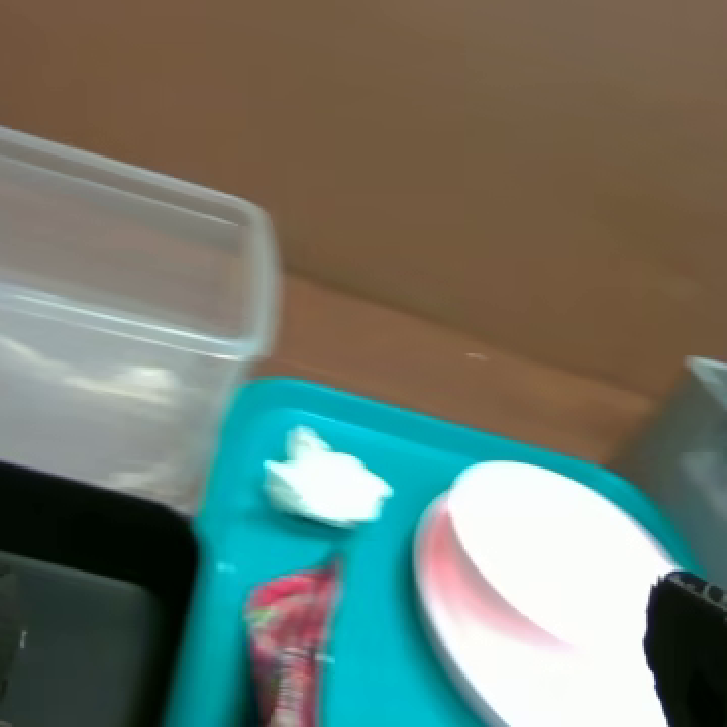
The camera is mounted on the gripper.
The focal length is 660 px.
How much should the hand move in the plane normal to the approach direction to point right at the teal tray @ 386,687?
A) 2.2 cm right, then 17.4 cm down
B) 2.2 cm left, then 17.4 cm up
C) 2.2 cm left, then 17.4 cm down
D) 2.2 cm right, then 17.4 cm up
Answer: A
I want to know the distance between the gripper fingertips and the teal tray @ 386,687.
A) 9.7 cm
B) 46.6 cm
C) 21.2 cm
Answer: C
